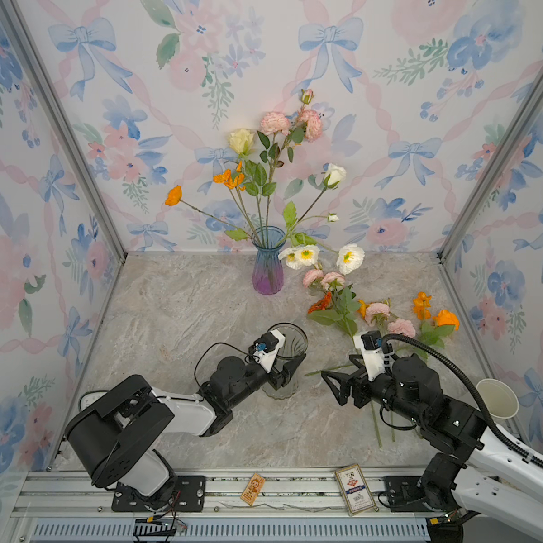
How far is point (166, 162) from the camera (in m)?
1.00
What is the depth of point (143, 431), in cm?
45.8
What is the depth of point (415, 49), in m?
0.78
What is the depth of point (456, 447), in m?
0.54
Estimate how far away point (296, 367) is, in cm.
78.4
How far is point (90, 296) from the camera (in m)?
1.07
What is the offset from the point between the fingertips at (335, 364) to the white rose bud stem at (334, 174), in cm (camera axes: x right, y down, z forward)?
1.4, -45.3, 8.0
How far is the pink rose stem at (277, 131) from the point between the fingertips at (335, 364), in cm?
58.9
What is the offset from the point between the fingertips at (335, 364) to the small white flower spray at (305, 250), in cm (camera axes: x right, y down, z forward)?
-7.8, -24.9, -7.2
